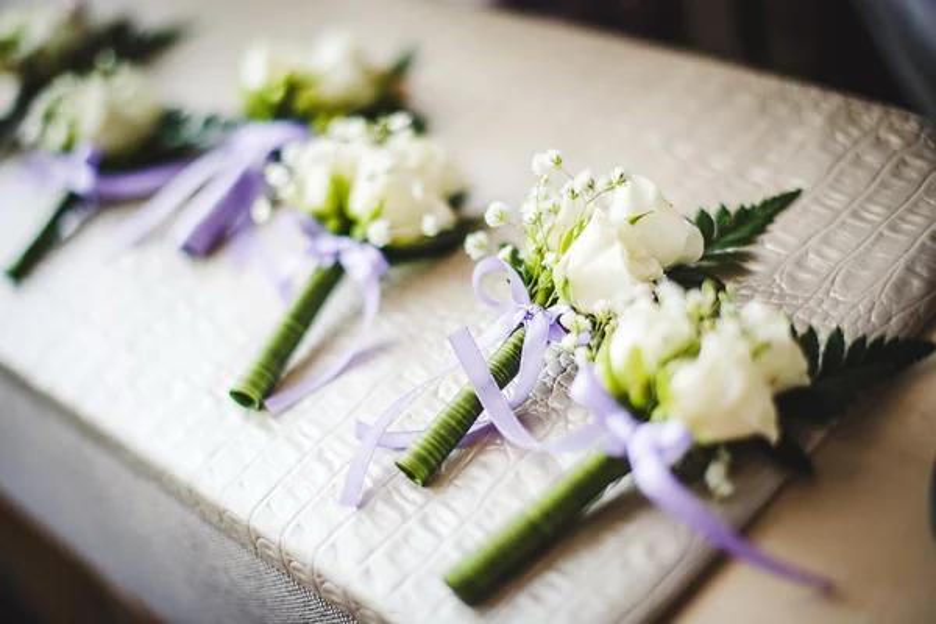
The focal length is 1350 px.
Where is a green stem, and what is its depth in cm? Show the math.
Pixel: (534, 529)
Opposite edges: (457, 595), (623, 459)
Apparent size = √((623 − 457)² + (595 − 459)²) = 215 px
Actual size ≈ 4.9 cm
Distance = focal length × actual size ÷ apparent size = 1350 × 4.9 ÷ 215 = 30.8 cm
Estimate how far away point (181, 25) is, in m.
0.62
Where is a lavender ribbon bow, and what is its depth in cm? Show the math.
Pixel: (660, 478)
Opposite edges: (573, 384), (829, 587)
Apparent size = √((829 − 573)² + (587 − 384)²) = 327 px
Actual size ≈ 7.1 cm
Distance = focal length × actual size ÷ apparent size = 1350 × 7.1 ÷ 327 = 29.3 cm
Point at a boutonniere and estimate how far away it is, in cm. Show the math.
Pixel: (684, 420)
Opposite edges: (445, 579), (922, 340)
Apparent size = √((922 − 445)² + (579 − 340)²) = 534 px
Actual size ≈ 12.0 cm
Distance = focal length × actual size ÷ apparent size = 1350 × 12.0 ÷ 534 = 30.3 cm
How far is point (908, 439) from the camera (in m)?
0.32
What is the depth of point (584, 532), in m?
0.31
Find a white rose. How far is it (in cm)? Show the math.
Pixel: (94, 113)
Opposite edges: (24, 122), (159, 103)
Apparent size = √((159 − 24)² + (122 − 103)²) = 136 px
Actual size ≈ 5.1 cm
Distance = focal length × actual size ÷ apparent size = 1350 × 5.1 ÷ 136 = 50.6 cm
